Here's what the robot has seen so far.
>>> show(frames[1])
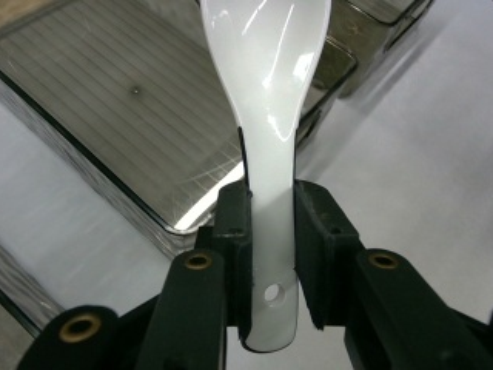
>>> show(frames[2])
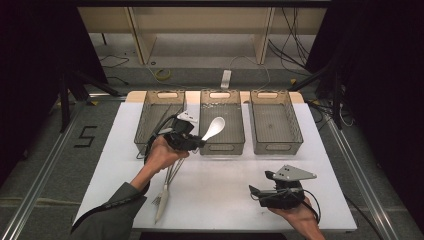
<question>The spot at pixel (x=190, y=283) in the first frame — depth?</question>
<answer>60 mm</answer>
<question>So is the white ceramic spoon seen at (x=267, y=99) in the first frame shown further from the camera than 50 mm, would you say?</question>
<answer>yes</answer>
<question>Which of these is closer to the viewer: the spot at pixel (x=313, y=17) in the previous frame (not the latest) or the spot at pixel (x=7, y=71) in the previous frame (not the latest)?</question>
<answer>the spot at pixel (x=313, y=17) in the previous frame (not the latest)</answer>
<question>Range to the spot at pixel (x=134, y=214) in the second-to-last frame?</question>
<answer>179 mm</answer>
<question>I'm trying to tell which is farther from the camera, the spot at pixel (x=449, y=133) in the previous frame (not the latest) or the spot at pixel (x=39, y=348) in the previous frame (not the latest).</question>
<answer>the spot at pixel (x=449, y=133) in the previous frame (not the latest)</answer>
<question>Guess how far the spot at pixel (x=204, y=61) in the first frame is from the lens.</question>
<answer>284 mm</answer>
